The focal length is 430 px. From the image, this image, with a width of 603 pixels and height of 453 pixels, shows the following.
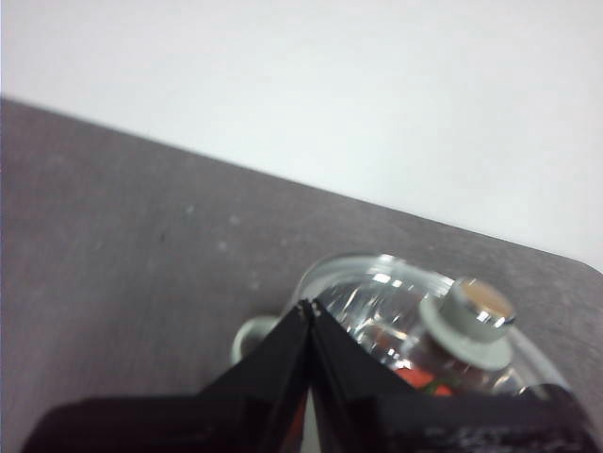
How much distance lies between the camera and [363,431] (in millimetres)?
62

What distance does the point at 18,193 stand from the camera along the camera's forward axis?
0.490 metres

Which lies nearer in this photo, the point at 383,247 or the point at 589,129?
the point at 383,247

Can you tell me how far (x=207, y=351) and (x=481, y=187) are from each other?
71.1cm

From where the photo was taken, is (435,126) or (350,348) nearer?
(350,348)

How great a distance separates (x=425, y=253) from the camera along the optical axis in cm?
78.2

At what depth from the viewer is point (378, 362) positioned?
3.61 inches

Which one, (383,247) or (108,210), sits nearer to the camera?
(108,210)

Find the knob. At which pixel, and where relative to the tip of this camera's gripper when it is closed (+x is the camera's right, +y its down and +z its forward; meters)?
(468, 322), offset (0.105, 0.035, 0.149)

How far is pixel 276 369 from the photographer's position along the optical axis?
0.088 m

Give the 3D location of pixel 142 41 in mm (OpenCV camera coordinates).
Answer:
(-249, -278, 646)

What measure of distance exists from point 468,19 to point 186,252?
0.590 metres

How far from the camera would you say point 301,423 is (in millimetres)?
110

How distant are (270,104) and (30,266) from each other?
0.452 meters

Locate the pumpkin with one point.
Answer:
(412,377)

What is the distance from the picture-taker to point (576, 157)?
904 millimetres

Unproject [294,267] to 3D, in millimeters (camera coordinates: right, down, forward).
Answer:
(-19, 55, 584)

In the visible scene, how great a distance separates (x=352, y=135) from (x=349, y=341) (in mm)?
719

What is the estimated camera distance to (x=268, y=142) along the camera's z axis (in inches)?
30.27
